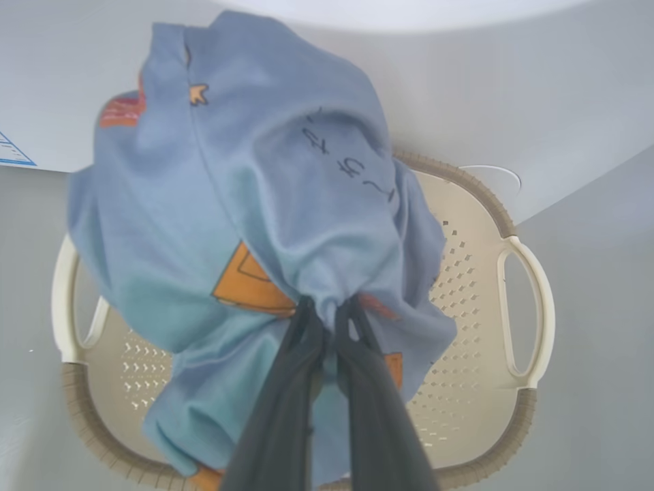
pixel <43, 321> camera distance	0.312 m
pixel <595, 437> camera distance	0.363 m
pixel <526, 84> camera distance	0.206 m
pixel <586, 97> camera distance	0.214 m
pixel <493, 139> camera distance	0.258 m
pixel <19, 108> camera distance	0.233 m
